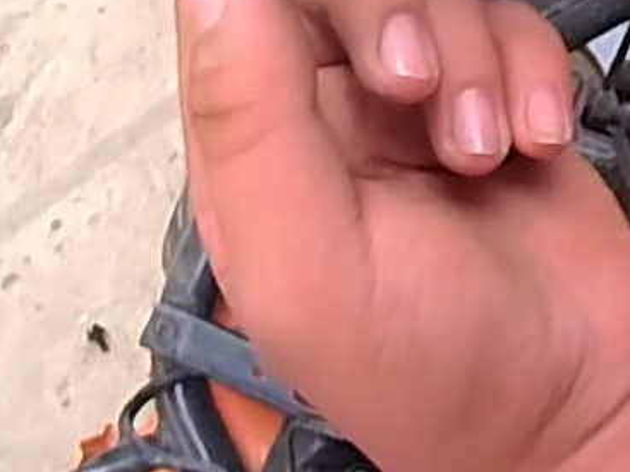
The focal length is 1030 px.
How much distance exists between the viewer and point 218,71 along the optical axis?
170mm

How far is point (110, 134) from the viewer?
0.87 meters

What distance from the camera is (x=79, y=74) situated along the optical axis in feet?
3.02

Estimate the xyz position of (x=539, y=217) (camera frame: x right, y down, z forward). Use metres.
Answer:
(0.048, -0.004, 0.216)

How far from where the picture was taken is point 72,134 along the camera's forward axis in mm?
869

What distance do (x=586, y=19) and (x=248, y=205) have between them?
1.334ft

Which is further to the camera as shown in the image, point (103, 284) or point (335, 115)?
point (103, 284)

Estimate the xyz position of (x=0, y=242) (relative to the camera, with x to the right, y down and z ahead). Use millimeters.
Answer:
(-250, 3, 849)

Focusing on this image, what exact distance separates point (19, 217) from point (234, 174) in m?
0.72

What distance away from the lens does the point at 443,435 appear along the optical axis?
18.5 cm

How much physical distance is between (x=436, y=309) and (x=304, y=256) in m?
0.03

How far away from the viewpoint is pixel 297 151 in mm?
170

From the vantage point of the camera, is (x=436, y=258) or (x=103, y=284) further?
(x=103, y=284)

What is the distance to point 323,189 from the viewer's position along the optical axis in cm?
17.2

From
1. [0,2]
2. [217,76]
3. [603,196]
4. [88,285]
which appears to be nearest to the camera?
[217,76]

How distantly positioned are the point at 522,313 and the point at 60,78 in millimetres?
772

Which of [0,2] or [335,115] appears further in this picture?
[0,2]

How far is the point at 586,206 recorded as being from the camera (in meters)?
0.22

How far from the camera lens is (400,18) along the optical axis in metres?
0.19

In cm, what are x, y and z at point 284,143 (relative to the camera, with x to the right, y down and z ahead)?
(-0.5, -1.5, 16.9)

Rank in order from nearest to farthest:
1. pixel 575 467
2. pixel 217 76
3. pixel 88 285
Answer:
pixel 217 76 → pixel 575 467 → pixel 88 285

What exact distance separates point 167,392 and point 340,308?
0.37m

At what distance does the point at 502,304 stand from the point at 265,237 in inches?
1.79
